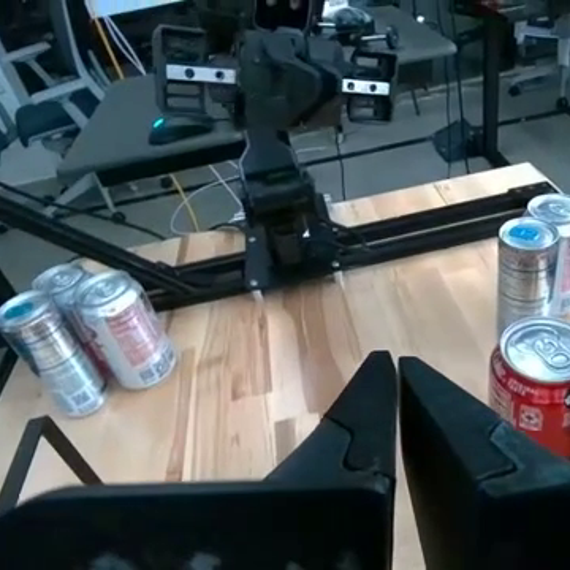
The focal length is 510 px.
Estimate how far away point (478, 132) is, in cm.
286.5
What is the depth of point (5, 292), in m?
0.614
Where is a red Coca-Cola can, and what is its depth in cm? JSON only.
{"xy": [543, 382], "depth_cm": 28.4}
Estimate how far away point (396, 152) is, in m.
2.925
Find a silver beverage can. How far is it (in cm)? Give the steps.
Position in the image: (529, 236)
Endpoints: (497, 275), (554, 275)
Apparent span = 554 - 497 = 57 px
Physical span ~ 5.0 cm
Distance from the camera = focal length * physical span / apparent span = 510 * 5.0 / 57 = 44.7 cm
